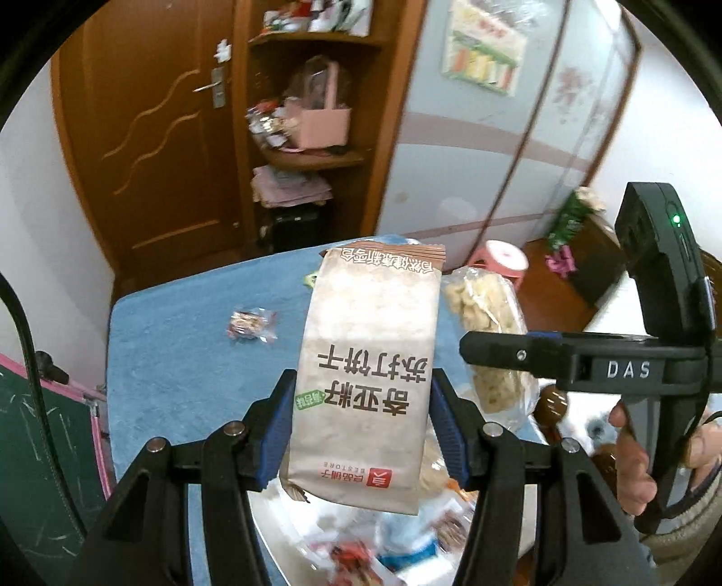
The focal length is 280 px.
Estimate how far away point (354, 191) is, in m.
0.948
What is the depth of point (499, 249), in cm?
132.7
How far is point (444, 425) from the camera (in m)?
0.090
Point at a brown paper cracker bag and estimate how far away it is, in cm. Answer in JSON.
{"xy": [370, 361], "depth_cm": 10.8}
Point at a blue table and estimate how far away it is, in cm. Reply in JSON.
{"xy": [181, 361], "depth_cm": 37.5}
